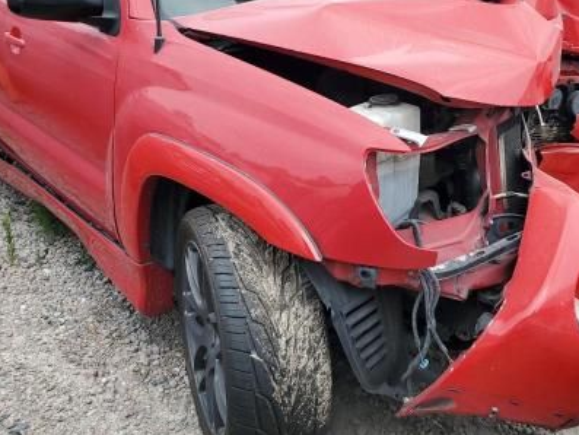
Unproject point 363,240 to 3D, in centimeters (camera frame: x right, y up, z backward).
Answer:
(19, -6, -210)

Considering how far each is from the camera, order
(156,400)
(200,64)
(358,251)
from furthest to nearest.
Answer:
(156,400) > (200,64) > (358,251)

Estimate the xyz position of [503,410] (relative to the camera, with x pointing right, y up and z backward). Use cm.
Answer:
(57, -52, -220)

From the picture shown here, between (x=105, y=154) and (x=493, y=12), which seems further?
(x=105, y=154)

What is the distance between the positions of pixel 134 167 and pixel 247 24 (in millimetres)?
611

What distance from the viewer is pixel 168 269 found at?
9.81 feet

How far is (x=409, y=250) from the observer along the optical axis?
6.87ft

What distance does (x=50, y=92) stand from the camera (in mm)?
3425

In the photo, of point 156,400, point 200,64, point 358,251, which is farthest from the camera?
point 156,400

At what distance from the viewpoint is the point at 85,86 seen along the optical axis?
10.2ft

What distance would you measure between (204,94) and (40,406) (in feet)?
4.44

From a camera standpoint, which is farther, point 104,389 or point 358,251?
point 104,389

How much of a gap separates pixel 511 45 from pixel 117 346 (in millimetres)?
1970

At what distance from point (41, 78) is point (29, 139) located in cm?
39

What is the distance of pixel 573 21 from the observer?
3.01 metres

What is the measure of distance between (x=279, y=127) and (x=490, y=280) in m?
0.71

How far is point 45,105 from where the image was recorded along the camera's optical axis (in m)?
3.50

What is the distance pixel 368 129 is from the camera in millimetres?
2138

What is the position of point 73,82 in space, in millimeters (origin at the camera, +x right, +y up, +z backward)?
(-826, 518, -3200)

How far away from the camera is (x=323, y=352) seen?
2383 mm

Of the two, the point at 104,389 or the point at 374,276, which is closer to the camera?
the point at 374,276

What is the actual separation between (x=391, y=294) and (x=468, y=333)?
24cm

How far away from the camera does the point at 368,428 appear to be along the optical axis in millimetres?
2855
